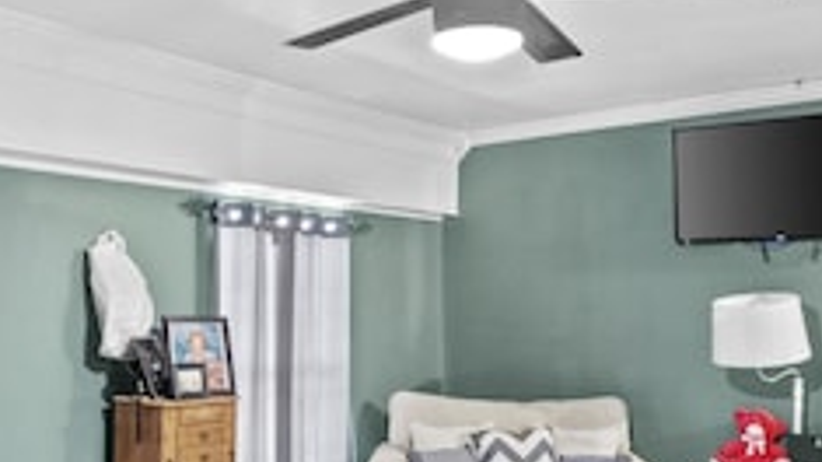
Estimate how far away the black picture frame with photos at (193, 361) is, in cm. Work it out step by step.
Opposite edges: (197, 316), (197, 396)
Real size ≈ 33.4 cm
Size in pixels = 396 - 316 = 80 px
Focal length ≈ 1020 px
Depth = focal length × real size / size in pixels = 1020 × 33.4 / 80 = 425.9 cm
